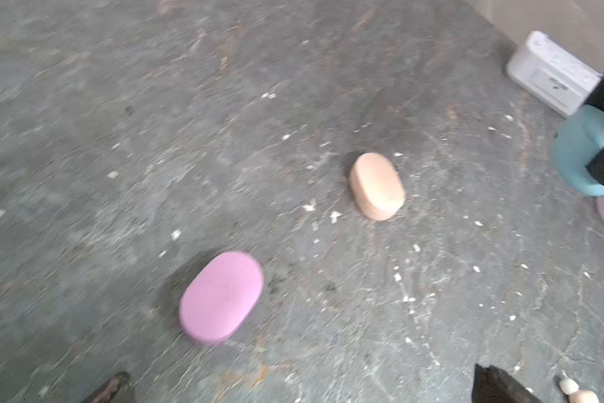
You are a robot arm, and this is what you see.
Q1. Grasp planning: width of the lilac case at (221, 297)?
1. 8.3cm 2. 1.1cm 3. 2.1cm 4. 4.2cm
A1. 4

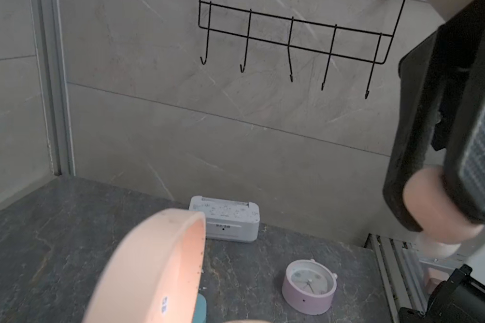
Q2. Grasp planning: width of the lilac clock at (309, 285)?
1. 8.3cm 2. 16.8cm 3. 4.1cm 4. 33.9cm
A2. 1

